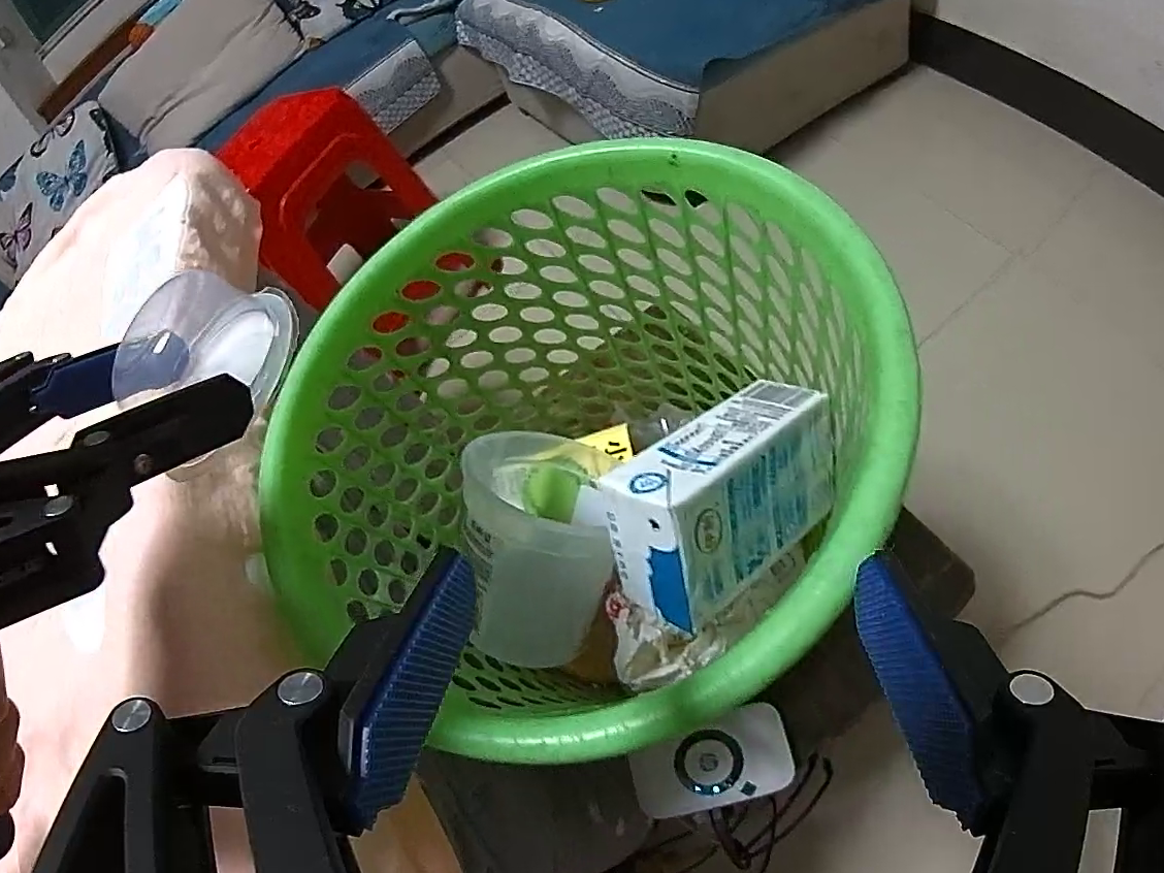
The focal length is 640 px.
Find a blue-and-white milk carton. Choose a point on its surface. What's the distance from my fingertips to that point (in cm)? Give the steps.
Where the fingertips would meet: at (670, 568), depth ≈ 12.9 cm
Blue-and-white milk carton: at (733, 508), depth ≈ 23.9 cm
Forward = object depth - fingertip depth = 23.9 - 12.9 = 11.0 cm
Right of the fingertips ≈ 2.5 cm
Down from the fingertips ≈ 0.7 cm
Straight-line distance = √(forward² + right² + down²) = √(11.0² + 2.5² + 0.7²) = 11.3 cm
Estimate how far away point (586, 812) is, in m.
0.392
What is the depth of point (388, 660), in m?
0.080
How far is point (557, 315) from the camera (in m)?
0.366
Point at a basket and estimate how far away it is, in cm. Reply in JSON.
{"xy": [898, 368], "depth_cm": 19.4}
